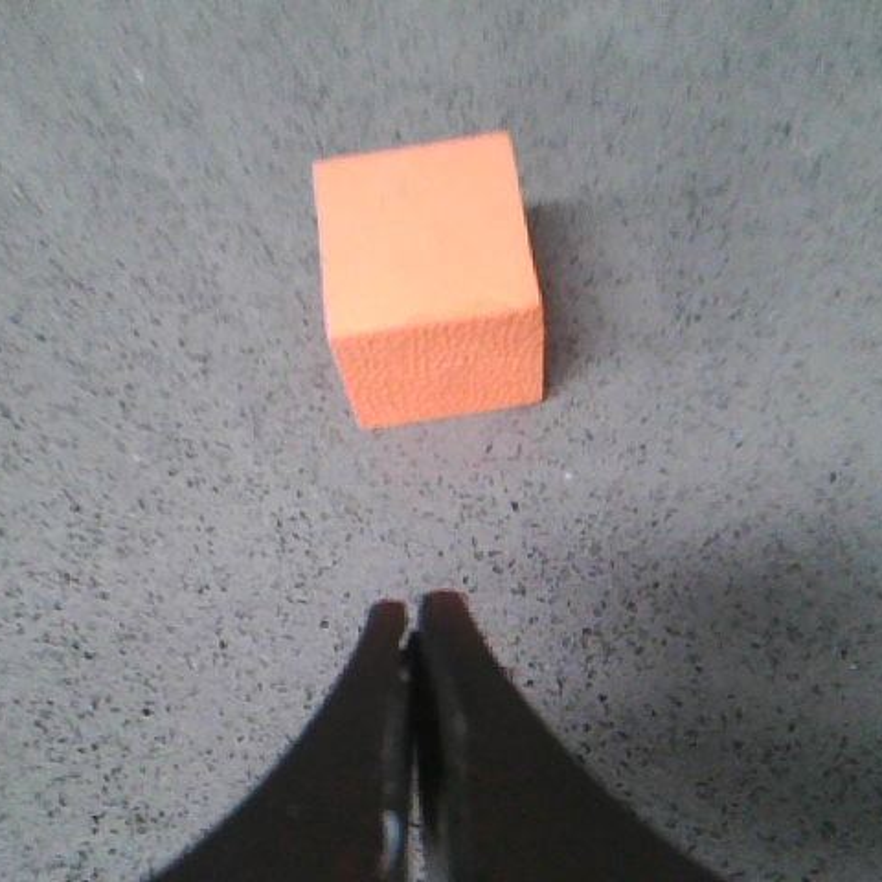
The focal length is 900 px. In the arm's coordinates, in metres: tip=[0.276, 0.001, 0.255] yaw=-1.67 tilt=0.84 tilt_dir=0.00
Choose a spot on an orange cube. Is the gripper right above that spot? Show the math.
Orange cube: pixel (429, 276)
Spot straight below the gripper: (497, 785)
Offset right in the picture ≈ -0.008 m
Offset up in the picture ≈ 0.123 m
Picture right, in the arm's axes = (cos(yaw), sin(yaw)) = (cos(-1.67), sin(-1.67)) = (-0.099, -0.995)
Picture up, in the arm's axes = (-sin(yaw), cos(yaw)) = (0.995, -0.099)
Move = offset right × picture right + offset up × picture up = -0.008 × (-0.099, -0.995) + 0.123 × (0.995, -0.099) = (0.123, -0.004) m
New position = tip + move = (0.276, 0.001) + (0.123, -0.004) = (0.399, -0.003) m
Length of the move = √(0.123² + (-0.004)²) = 0.123 m
Lined up (within 0.02 m)? 0.123 ≥ 0.02, so no
